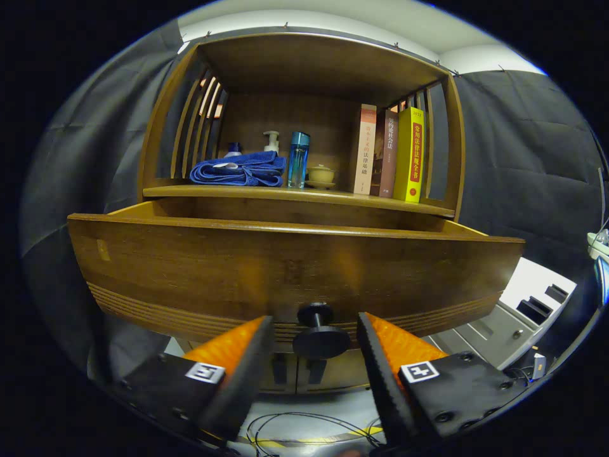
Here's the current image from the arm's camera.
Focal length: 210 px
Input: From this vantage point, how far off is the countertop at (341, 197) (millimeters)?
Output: That's 317 millimeters.
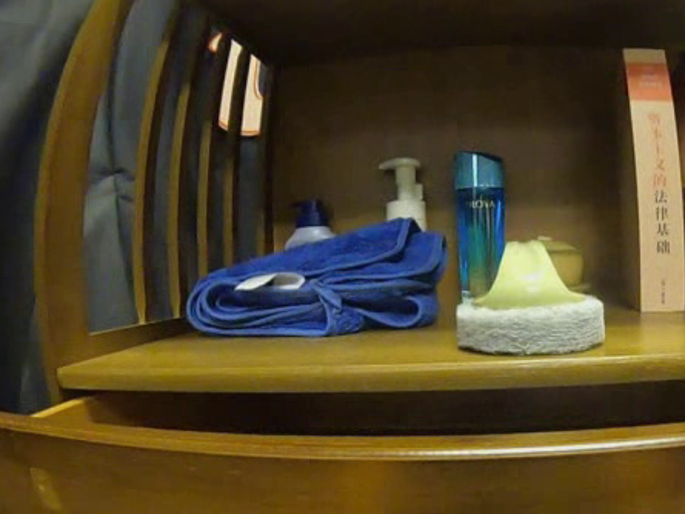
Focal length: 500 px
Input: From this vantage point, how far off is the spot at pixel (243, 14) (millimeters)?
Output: That's 550 millimeters.
